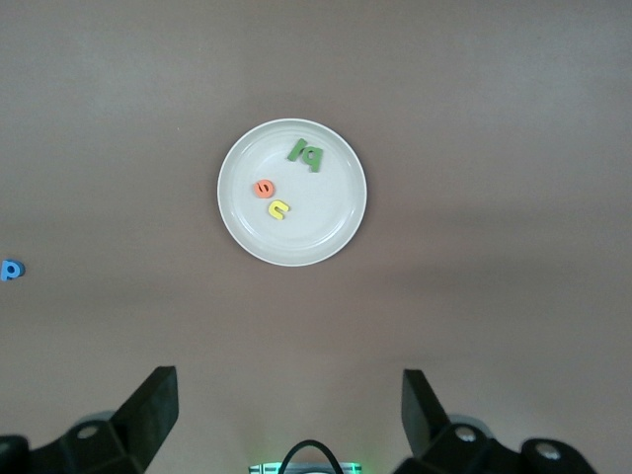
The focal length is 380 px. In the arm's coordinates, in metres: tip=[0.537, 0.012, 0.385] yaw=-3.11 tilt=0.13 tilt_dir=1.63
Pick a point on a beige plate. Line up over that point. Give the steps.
Beige plate: at (326, 212)
Going straight down, the gripper lands at: (306, 212)
Offset right in the image ≈ 0.028 m
Offset up in the image ≈ 0.000 m
Image right, in the arm's axes = (cos(yaw), sin(yaw)) = (cos(-3.11), sin(-3.11)) = (-1.000, -0.032)
Image up, in the arm's axes = (-sin(yaw), cos(yaw)) = (0.032, -1.000)
Move = offset right * image right + offset up * image up = 0.028 * (-1.000, -0.032) + 0.000 * (0.032, -1.000) = (-0.028, -0.001) m
Goal = tip + move = (0.537, 0.012) + (-0.028, -0.001) = (0.509, 0.011) m
Length of the move = sqrt((-0.028)^2 + (-0.001)^2) = 0.028 m
Lined up to begin with (within 0.02 m)? 0.028 >= 0.02, so no
